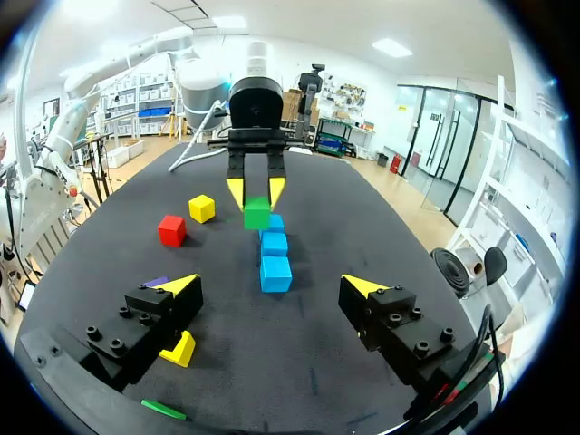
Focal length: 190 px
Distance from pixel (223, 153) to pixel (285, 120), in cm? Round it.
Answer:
Around 341 centimetres.
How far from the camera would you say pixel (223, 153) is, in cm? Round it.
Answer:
Around 58 centimetres.
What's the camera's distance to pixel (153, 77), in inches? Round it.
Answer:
Around 116 inches.
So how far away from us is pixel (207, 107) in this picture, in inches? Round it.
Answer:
Around 12 inches.
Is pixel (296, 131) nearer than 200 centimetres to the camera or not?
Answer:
Nope.
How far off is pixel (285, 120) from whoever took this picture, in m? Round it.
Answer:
Around 3.55 metres.
